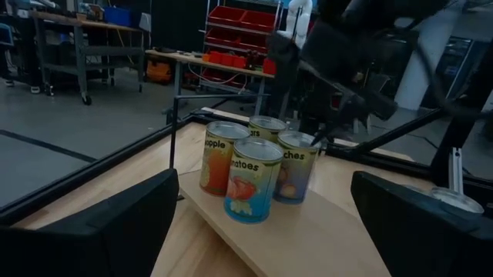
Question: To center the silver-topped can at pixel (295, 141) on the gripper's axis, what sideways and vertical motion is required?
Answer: Right: 6.0 centimeters, down: 7.3 centimeters.

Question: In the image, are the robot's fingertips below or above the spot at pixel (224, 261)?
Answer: Above.

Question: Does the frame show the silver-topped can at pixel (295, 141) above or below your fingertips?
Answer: Above.

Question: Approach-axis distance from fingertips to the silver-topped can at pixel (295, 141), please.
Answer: 25.5 centimeters.

